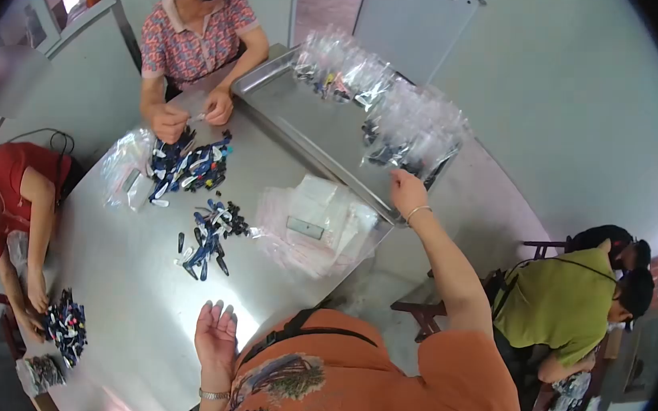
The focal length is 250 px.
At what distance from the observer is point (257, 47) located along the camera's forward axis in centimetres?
60.7

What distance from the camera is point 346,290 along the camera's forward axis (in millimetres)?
1220

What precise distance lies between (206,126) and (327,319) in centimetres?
56.6

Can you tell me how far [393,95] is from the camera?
61.3cm

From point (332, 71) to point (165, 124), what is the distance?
0.461m

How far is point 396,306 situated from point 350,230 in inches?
36.04

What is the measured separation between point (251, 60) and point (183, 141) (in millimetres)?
304

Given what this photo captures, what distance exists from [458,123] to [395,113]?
19.5 cm

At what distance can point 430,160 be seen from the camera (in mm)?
594

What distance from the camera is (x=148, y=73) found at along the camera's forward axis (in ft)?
1.646

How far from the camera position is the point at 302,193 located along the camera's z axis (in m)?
0.529

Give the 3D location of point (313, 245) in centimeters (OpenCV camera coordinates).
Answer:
(-3.2, 8.0, 49.1)

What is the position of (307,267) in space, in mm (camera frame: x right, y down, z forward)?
(-44, 125, 486)

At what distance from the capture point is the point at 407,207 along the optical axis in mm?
460

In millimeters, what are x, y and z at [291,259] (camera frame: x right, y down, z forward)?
(-76, 110, 490)

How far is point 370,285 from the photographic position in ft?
4.145

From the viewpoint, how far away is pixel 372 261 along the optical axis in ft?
4.363
